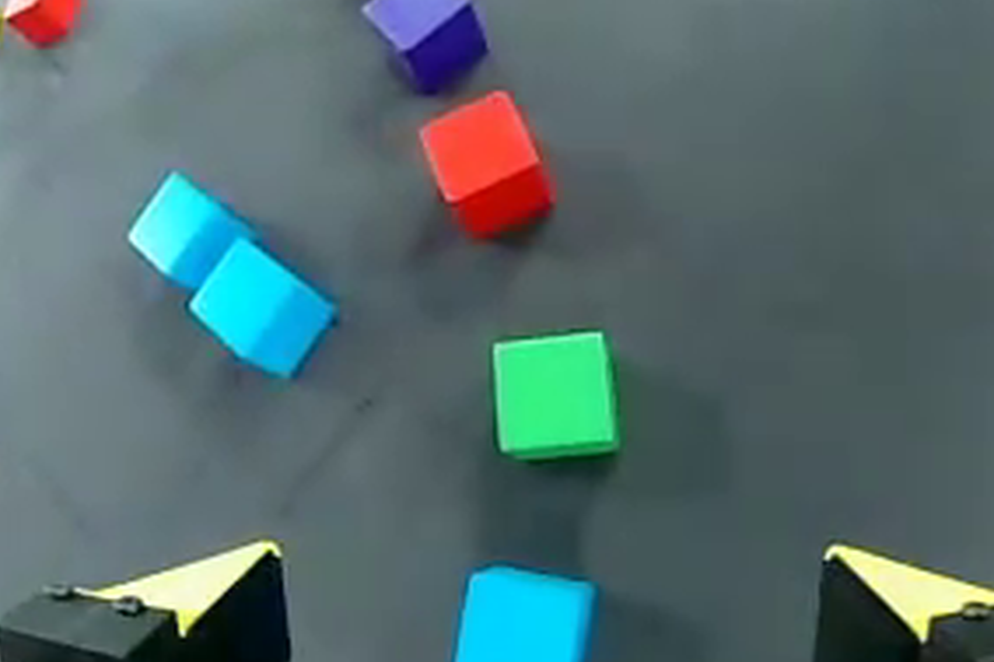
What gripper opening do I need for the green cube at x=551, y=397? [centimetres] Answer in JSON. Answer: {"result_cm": 3.2}
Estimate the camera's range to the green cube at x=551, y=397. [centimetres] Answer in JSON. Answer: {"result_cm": 19.5}
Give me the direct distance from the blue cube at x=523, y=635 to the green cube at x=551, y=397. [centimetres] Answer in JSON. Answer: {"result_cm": 6.4}
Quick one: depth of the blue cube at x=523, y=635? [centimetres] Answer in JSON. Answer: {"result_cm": 17.5}
